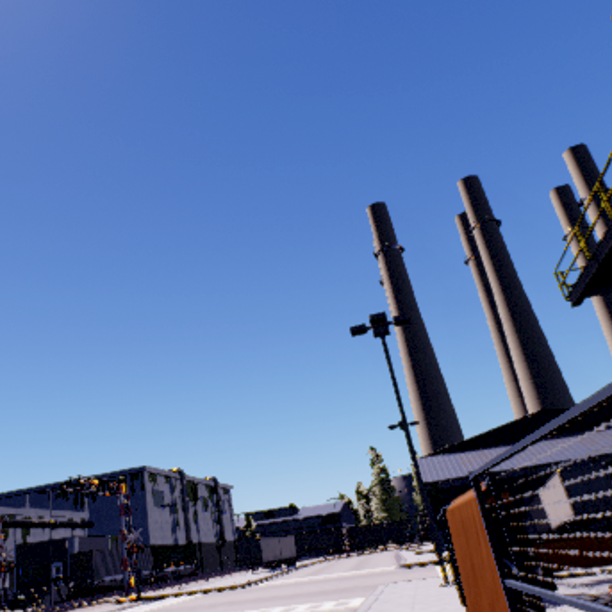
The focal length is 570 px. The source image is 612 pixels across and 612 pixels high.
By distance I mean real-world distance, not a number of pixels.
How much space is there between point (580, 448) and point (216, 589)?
1205 inches

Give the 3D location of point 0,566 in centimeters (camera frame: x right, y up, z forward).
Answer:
(-2549, -2162, 4360)

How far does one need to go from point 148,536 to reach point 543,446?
5257 centimetres

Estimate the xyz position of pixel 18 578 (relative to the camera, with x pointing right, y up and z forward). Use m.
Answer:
(-33.90, -31.96, 61.84)

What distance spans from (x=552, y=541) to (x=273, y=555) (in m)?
49.8

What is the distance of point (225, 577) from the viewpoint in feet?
227

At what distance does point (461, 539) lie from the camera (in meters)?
7.50

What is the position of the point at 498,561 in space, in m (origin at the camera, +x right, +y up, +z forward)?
(1.17, -1.63, 3.88)

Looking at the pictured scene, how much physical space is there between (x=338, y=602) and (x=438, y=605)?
326 inches

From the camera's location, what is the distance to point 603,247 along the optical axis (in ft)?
50.7

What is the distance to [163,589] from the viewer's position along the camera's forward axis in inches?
1974

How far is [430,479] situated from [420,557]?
20.1 ft

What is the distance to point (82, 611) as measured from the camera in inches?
1489

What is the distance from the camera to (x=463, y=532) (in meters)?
7.13

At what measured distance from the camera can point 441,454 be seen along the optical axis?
180ft

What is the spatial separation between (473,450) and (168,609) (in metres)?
33.0

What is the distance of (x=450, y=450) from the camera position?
5493cm

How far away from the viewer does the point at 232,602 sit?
29.4 metres
